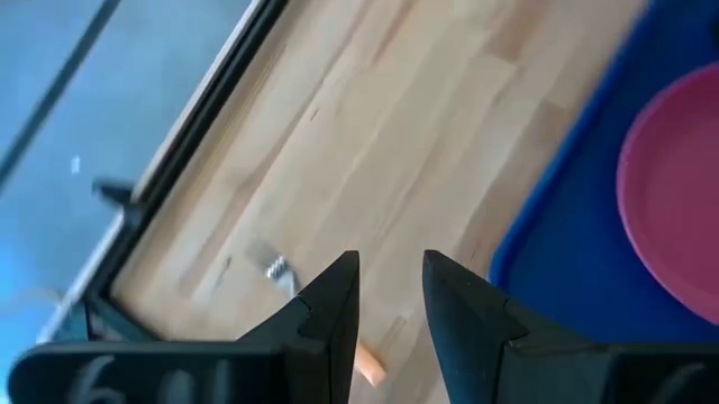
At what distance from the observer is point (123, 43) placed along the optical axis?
4.688ft

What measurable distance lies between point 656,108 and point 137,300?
589 millimetres

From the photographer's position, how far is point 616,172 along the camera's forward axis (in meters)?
0.369

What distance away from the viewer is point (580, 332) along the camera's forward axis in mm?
354

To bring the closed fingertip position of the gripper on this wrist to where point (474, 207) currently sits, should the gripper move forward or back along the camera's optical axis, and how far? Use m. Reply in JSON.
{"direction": "forward", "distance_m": 0.276}

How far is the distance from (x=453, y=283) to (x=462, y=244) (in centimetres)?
31.2

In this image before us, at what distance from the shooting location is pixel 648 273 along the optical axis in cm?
35.3

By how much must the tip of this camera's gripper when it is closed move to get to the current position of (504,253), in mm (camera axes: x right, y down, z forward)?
(130, 28, 247)

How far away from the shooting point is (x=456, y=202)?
38.9 centimetres

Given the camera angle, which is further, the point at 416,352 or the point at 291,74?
the point at 291,74

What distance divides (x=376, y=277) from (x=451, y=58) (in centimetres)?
25.9

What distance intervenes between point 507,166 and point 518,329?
0.354 meters

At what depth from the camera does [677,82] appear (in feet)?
1.110

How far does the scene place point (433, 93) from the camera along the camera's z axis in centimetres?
40.8

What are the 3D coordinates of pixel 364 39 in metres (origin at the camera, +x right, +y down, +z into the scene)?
(0.002, -0.197, 0.429)

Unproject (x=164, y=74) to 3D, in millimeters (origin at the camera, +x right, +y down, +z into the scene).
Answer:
(-757, -502, 1379)

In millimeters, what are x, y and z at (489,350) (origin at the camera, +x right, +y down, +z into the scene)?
(23, 26, 64)

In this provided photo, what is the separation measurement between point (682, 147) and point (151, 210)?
1.908ft

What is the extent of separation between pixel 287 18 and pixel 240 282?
1.064ft

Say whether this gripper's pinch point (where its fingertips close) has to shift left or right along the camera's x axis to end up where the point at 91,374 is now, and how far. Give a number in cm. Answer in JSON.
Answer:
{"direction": "left", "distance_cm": 3.7}

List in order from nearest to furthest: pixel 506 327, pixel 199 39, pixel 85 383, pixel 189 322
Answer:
1. pixel 85 383
2. pixel 506 327
3. pixel 189 322
4. pixel 199 39

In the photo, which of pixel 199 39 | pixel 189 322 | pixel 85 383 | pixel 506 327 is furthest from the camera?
pixel 199 39

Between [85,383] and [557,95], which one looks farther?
[557,95]

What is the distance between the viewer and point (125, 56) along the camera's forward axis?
4.656 ft

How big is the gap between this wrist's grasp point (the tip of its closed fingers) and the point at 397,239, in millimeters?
285

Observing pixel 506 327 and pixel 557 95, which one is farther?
pixel 557 95

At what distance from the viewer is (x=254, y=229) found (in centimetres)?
41.8
